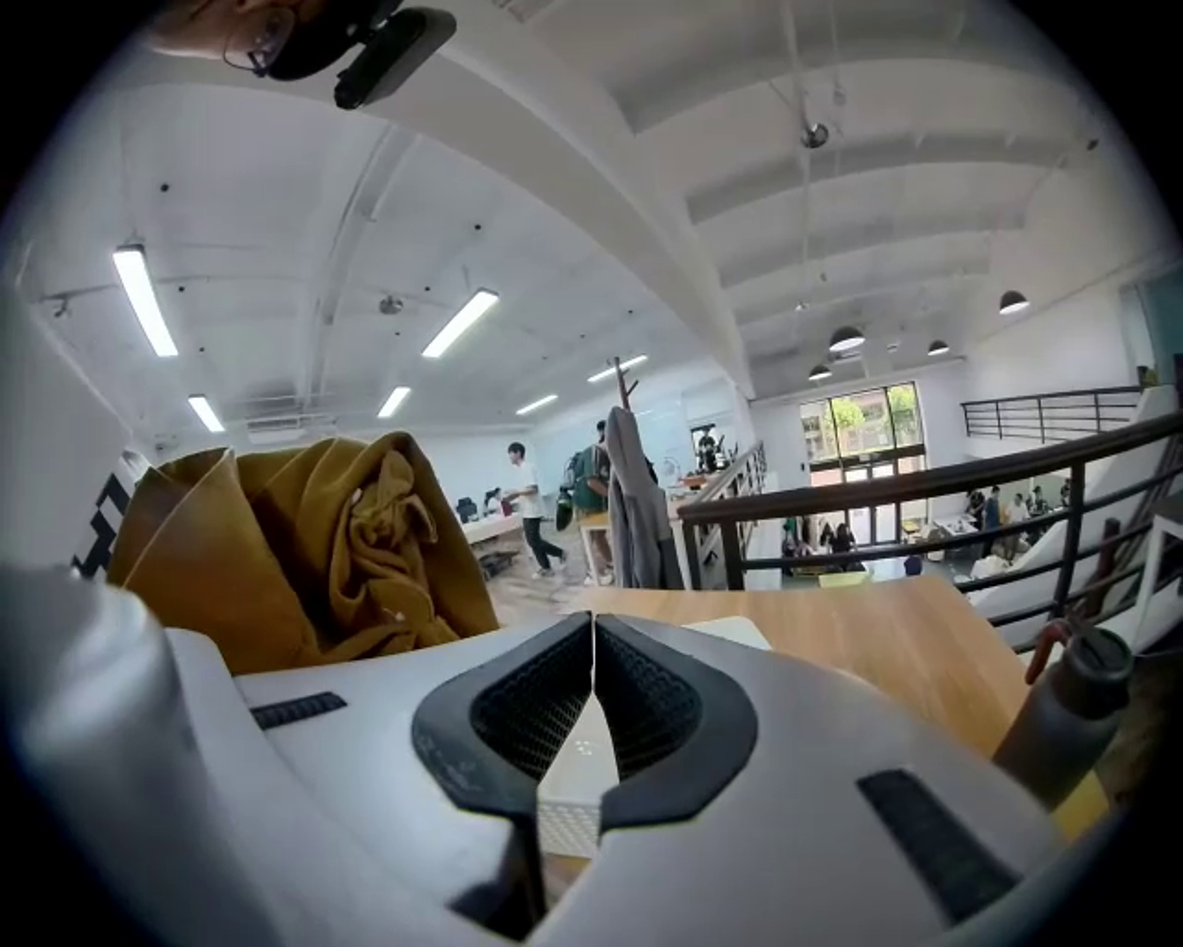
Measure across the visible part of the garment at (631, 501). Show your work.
Real span ≈ 26.0 cm
Edge pixels: (609, 506), (663, 495)
Span in the image = √((663 - 609)² + (506 - 495)²) = 55 px
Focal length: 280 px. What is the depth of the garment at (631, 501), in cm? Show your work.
Depth = focal length · real span / span in the image = 280 · 26.0 / 55 = 132.4 cm
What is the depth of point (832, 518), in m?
5.591
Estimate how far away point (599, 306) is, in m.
3.906
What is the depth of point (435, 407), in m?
5.418
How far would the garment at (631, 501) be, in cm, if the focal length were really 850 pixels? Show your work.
Depth = focal length · real span / span in the image = 850 · 26.0 / 55 = 401.8 cm
